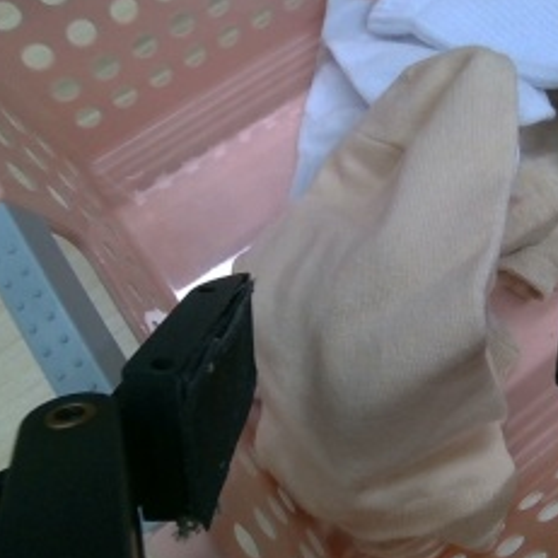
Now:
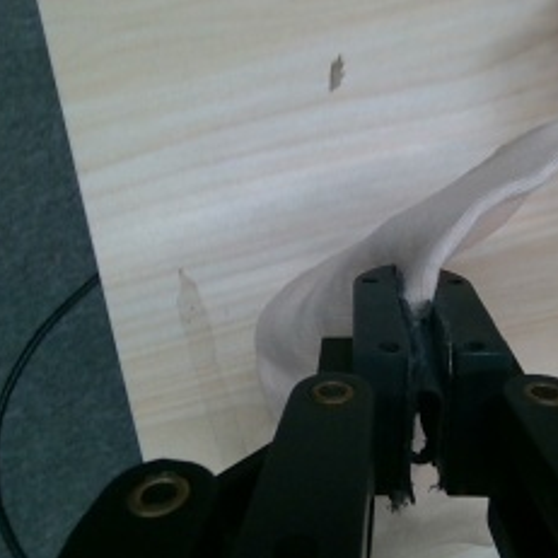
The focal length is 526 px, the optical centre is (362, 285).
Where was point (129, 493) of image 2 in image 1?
on the gripper
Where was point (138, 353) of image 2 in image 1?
out of view
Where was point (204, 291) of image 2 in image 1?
out of view
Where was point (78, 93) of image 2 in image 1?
out of view
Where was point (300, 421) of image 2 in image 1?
on the gripper
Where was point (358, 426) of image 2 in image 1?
on the gripper
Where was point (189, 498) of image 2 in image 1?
on the gripper
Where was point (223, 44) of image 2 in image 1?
out of view
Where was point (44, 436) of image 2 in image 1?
out of view
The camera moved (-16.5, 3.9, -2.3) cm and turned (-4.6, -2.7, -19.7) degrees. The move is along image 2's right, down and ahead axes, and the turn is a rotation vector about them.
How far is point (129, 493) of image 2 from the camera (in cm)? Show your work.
Same point in image 1: it moves with the camera, so can't triangulate
Depth ≈ 5.8 cm
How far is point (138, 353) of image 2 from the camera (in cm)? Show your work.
Same point in image 1: out of view, so can't triangulate
Depth ≈ 19.8 cm
